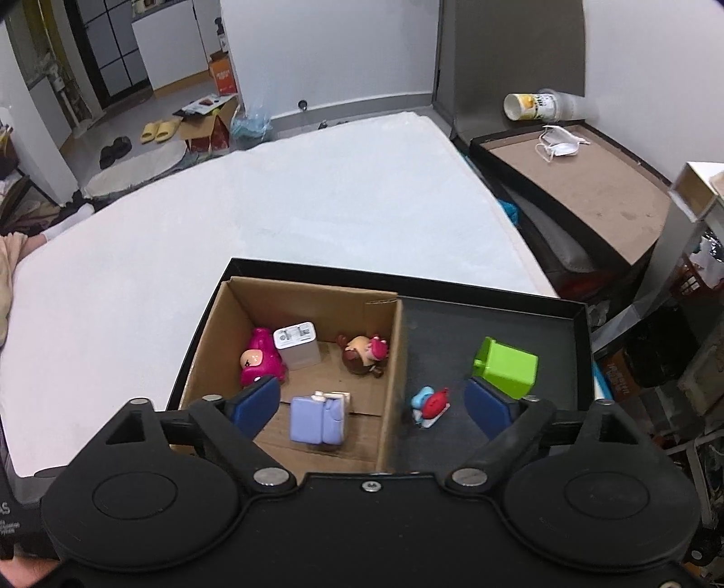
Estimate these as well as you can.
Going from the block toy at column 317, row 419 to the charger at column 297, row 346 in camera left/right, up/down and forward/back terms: 0.021 metres to the left, 0.052 metres up and 0.030 metres forward.
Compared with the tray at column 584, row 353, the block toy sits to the left in the photo.
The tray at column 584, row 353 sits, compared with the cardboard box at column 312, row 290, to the right in the photo.
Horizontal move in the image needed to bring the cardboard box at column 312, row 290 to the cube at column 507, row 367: right.
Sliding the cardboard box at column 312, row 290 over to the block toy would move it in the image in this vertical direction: down.
